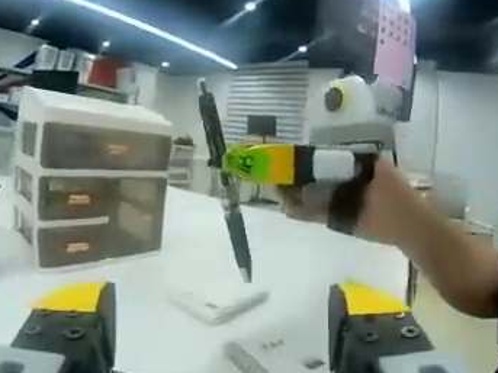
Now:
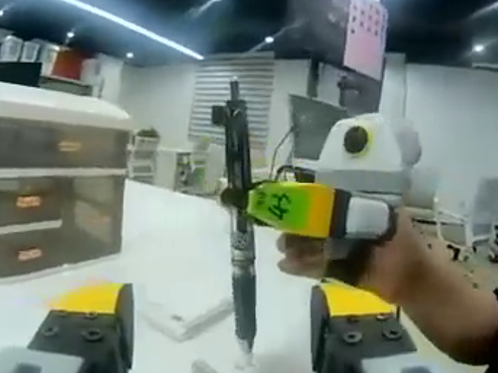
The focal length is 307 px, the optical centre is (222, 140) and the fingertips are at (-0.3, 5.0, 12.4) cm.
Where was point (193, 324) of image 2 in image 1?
[226, 311]
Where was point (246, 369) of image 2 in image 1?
[271, 349]
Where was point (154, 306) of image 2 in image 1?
[189, 296]
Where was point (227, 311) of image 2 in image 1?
[257, 300]
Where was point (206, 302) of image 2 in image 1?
[238, 293]
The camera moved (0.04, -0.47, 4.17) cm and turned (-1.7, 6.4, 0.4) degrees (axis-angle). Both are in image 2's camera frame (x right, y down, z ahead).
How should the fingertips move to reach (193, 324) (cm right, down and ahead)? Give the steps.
In image 1: (226, 311)
Lens distortion: too large to triangulate
Estimated depth ≈ 27.8 cm
Right of the camera ≈ -3.0 cm
Down from the camera ≈ 19.1 cm
Offset = (right, down, depth) − fingertips = (-3.0, 19.1, 27.8) − (-0.3, 5.0, 12.4) = (-2.7, 14.1, 15.4) cm
Is that point where the fingertips would close? no
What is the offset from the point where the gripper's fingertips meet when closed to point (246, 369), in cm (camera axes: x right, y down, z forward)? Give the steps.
In image 1: (271, 349)
Lens distortion: too large to triangulate
Estimated depth ≈ 21.1 cm
Right of the camera ≈ 2.0 cm
Down from the camera ≈ 19.8 cm
Offset = (right, down, depth) − fingertips = (2.0, 19.8, 21.1) − (-0.3, 5.0, 12.4) = (2.3, 14.8, 8.7) cm
Is that point where the fingertips would close? no
